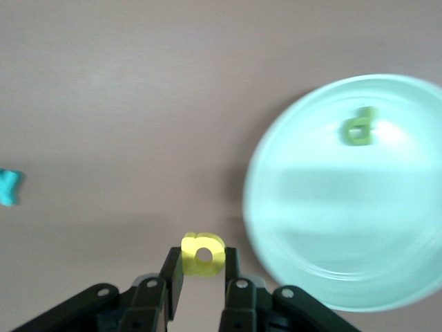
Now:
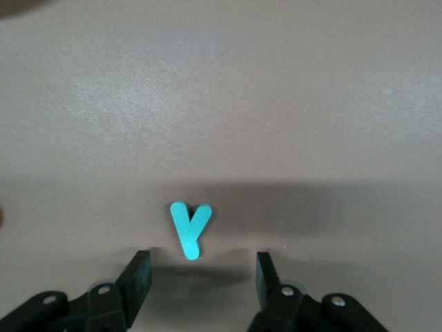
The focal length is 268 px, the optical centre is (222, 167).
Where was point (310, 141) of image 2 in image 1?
[81, 129]
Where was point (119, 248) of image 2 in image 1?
out of view
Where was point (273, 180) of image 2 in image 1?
[58, 156]
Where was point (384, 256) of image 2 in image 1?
[138, 208]
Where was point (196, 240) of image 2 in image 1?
[8, 193]
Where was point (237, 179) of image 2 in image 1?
[35, 154]
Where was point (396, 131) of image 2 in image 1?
[140, 122]
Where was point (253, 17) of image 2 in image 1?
[34, 44]
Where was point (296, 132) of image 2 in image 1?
[71, 123]
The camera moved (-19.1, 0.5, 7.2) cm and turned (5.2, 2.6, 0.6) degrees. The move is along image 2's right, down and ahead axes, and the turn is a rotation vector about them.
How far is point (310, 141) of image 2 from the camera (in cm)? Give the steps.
Same point in image 1: (81, 129)
Lens distortion: small
Without the rotation = (81, 129) rotated by (-5.2, -2.6, -0.6) degrees = (66, 154)
Shift in x = 66 - 310 = -244 px
Pixels from centre = 66 - 222 = -156 px
Depth = (focal length × move right - pixels from centre × move ahead) / shift = (268 × (-19.1) - (-156) × 7.2) / (-244) = (-5118.8 - (-1123.2)) / (-244) = -3995.6 / (-244) = 16.4 cm
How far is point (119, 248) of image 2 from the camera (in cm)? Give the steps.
Same point in image 1: out of view, so can't triangulate
Estimated depth ≈ 16.2 cm
